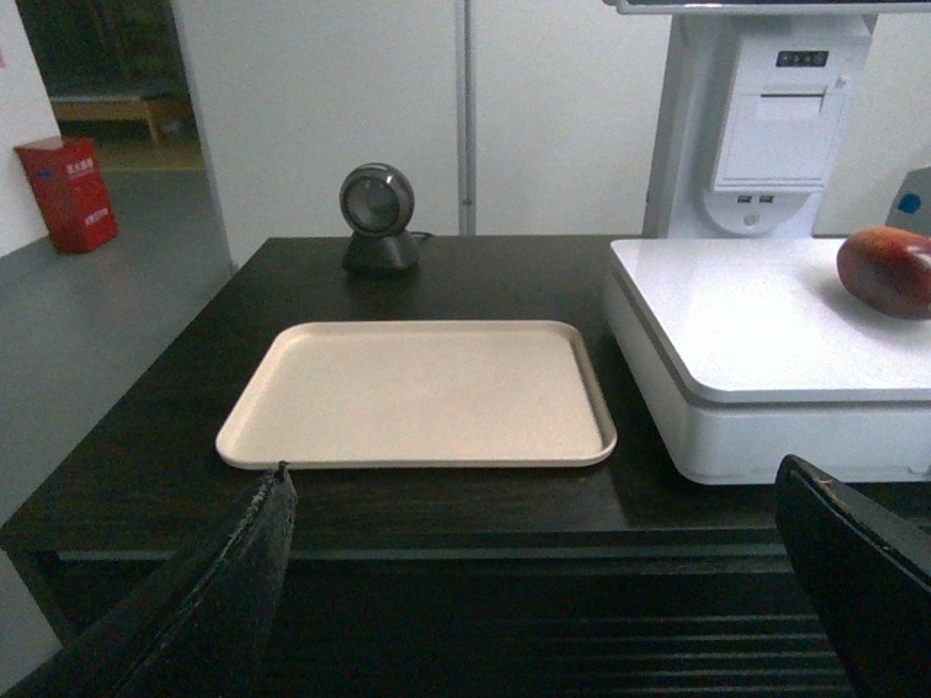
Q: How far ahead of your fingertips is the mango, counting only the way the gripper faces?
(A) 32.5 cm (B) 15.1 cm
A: A
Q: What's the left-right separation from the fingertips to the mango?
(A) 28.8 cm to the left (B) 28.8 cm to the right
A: B
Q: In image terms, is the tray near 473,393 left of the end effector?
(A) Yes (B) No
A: A
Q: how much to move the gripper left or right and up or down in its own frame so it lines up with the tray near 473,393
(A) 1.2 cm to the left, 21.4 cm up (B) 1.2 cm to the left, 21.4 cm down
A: B
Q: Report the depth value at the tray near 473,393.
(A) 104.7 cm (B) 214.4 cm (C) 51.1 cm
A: C
